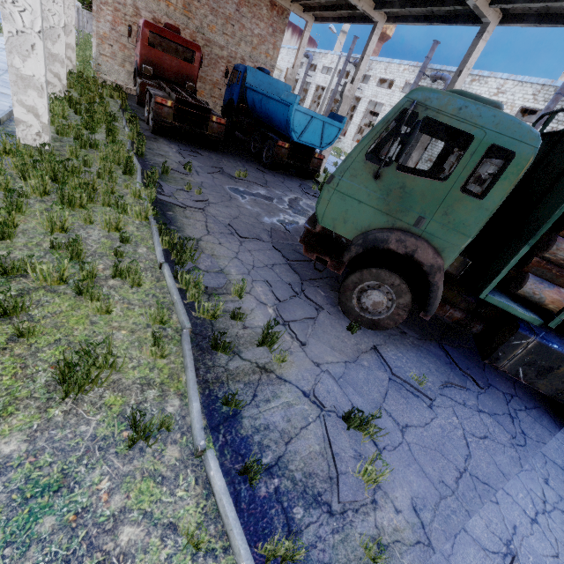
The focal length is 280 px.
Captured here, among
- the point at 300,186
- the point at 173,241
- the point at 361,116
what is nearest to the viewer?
the point at 173,241

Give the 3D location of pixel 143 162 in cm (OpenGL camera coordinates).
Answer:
(-415, 357, -844)

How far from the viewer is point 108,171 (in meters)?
6.82

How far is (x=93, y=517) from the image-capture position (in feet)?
6.78

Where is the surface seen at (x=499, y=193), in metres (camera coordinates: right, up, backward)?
(2.88, 1.18, -3.74)

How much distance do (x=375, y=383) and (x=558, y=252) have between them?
115 inches

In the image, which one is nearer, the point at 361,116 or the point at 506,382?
the point at 506,382

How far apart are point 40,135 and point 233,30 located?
16837 millimetres

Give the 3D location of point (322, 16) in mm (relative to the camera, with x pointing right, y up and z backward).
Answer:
(2564, 16989, -18031)

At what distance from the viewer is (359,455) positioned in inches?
125

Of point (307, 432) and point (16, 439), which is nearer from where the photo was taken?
point (16, 439)

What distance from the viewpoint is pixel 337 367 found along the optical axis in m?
4.25

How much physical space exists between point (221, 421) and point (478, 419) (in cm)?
405

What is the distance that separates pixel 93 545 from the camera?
1.96m

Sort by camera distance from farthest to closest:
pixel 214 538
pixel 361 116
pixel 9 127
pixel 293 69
pixel 361 116, pixel 293 69, pixel 9 127, pixel 214 538

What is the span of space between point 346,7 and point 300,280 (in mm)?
17282

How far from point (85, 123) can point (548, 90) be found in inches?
1262

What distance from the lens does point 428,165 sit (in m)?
30.3

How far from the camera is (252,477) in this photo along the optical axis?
2.56m

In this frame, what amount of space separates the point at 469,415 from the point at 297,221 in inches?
259

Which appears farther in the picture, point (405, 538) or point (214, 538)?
point (405, 538)

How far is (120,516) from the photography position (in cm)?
212

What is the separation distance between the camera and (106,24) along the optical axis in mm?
15273
